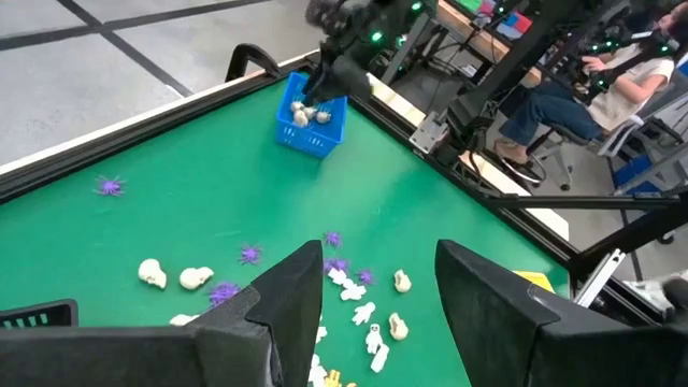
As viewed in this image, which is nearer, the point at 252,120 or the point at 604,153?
the point at 252,120

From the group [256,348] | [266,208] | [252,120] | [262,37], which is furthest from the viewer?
[262,37]

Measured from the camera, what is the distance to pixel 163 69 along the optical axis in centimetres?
179.1

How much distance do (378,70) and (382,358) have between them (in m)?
2.444

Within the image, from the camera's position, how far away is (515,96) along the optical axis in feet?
6.586

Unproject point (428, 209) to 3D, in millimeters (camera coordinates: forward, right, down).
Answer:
(670, 155, 24)

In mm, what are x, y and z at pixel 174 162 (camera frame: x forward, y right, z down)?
(482, -241, -47)

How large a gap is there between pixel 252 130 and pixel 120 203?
243mm

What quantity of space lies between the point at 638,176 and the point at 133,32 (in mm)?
4039

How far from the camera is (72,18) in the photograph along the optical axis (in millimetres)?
1734

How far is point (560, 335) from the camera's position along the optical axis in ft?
0.177

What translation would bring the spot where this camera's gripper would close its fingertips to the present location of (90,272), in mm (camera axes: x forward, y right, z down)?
(242, -273, 59)

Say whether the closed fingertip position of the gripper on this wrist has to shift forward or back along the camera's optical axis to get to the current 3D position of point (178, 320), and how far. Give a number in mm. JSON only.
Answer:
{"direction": "forward", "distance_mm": 246}

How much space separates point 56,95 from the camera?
1.412 meters

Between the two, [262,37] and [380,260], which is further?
[262,37]

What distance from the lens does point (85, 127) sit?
4.517 feet

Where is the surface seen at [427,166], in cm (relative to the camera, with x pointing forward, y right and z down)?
(76.6, 17.5, -6.7)

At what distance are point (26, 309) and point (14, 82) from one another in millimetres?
1628

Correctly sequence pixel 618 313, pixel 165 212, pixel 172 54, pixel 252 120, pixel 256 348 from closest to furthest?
1. pixel 256 348
2. pixel 165 212
3. pixel 252 120
4. pixel 618 313
5. pixel 172 54

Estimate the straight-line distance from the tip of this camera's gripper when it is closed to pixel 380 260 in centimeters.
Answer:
43.2

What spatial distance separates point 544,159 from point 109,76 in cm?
298.9

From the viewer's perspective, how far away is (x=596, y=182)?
3.144 m

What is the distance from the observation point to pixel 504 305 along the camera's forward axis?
68 mm

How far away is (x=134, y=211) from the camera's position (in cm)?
41.4

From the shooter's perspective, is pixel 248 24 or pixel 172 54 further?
pixel 248 24

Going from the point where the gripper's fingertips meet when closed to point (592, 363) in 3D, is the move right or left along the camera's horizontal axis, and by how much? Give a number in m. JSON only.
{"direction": "right", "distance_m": 0.023}

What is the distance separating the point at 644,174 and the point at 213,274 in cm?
384.3
